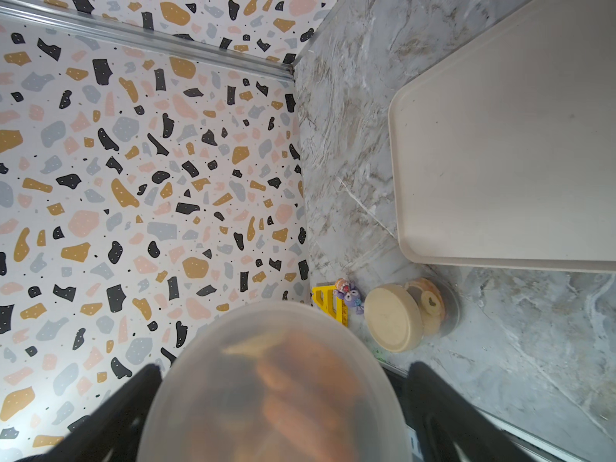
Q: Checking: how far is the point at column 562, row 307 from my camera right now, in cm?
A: 30.1cm
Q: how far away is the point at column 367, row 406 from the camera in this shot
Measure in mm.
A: 94mm
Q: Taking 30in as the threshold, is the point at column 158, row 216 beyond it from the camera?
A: no
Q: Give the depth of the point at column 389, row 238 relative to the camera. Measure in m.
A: 0.492m
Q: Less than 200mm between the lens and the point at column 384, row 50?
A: no
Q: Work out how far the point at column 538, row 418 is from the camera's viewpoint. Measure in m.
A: 0.324m
